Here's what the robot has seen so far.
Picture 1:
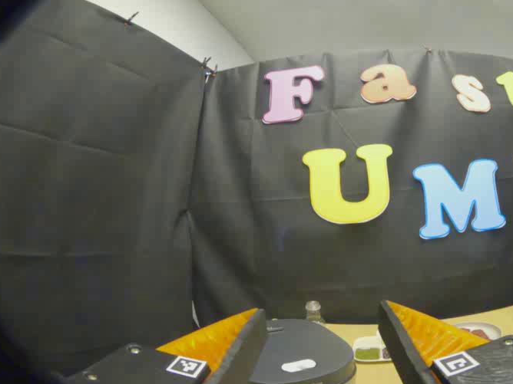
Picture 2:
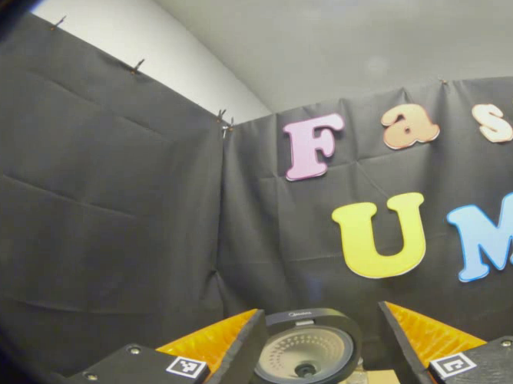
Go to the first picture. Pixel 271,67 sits 123.2cm from the camera.
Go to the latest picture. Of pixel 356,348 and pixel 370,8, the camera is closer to pixel 356,348.
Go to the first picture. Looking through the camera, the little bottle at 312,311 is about 67.3cm away.
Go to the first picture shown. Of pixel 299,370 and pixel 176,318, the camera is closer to pixel 299,370.
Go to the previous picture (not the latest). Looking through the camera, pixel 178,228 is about 111.4cm away.
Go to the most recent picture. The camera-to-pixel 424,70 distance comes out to 211.5cm.
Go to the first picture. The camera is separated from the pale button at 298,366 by 31.3cm.
